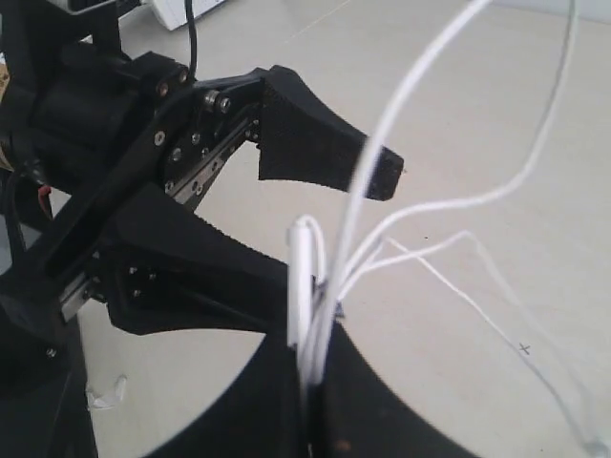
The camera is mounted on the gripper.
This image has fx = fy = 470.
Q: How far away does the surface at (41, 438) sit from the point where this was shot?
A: around 41.4 centimetres
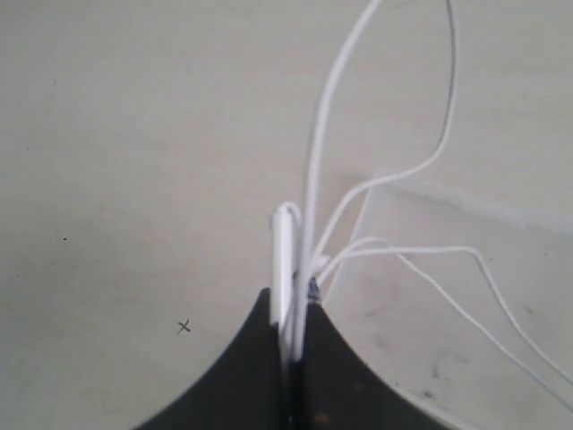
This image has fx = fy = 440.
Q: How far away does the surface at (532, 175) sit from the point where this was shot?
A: around 21.1 centimetres
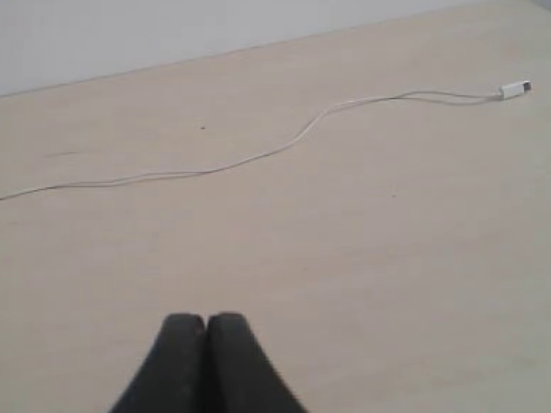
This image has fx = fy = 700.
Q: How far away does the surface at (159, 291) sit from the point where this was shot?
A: around 40.7 centimetres
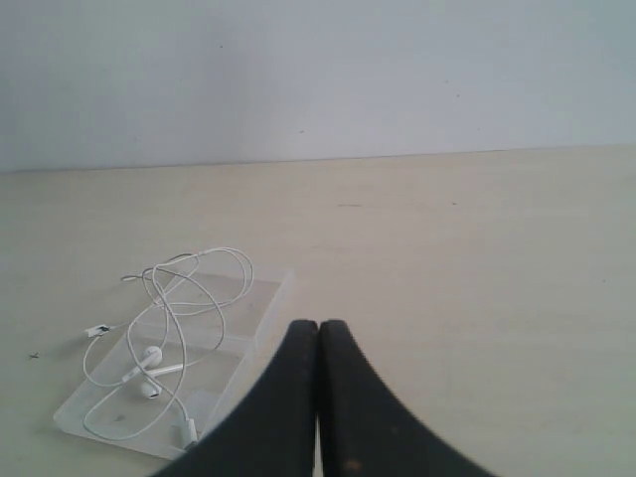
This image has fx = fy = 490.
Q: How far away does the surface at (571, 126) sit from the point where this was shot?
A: around 63.6 centimetres
